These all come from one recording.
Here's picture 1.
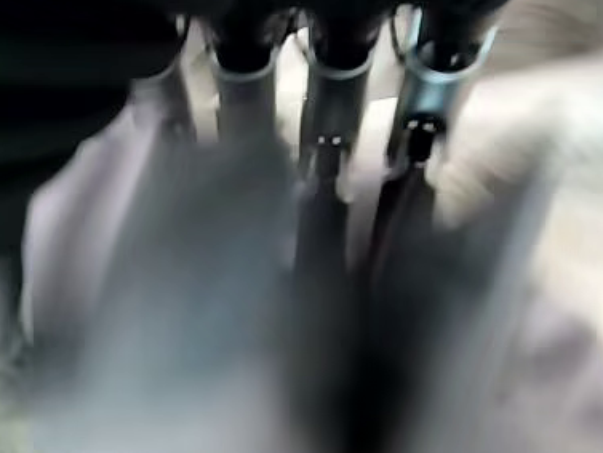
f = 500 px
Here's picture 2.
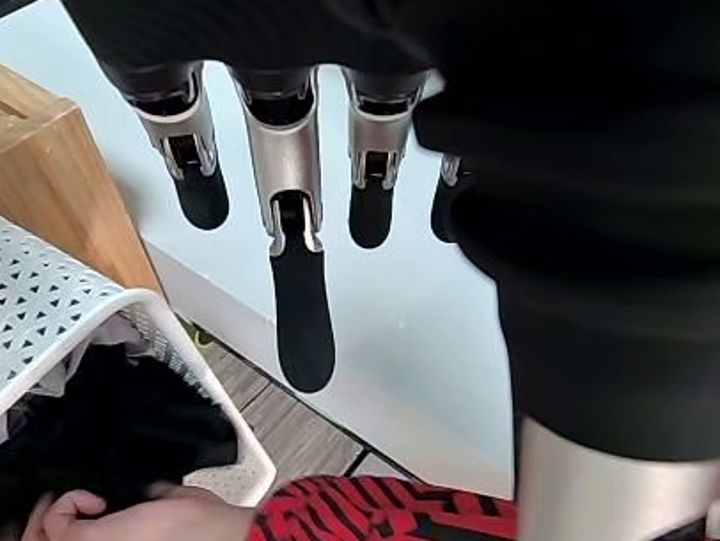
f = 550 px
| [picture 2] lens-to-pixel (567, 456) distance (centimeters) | 8.8 |
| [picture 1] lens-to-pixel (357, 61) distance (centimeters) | 15.1 |
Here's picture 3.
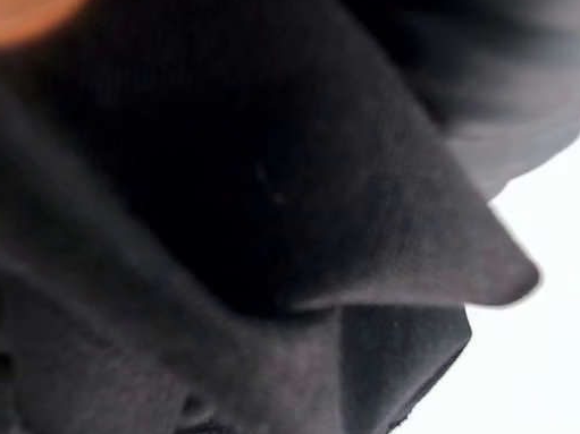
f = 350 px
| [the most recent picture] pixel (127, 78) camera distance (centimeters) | 6.3 |
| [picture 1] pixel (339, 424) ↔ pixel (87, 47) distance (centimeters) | 10.7 |
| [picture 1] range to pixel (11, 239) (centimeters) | 11.7 |
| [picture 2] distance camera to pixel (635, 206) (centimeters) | 6.4 |
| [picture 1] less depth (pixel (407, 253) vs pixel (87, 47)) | pixel (87, 47) |
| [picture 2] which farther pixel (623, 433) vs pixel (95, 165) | pixel (95, 165) |
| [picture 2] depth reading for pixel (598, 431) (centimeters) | 8.3 |
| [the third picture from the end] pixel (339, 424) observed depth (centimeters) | 13.3 |
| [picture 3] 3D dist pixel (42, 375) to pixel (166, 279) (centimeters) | 2.6 |
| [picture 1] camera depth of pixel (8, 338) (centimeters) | 16.0 |
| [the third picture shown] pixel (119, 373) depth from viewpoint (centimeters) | 6.4 |
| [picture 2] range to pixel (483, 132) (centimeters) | 7.1 |
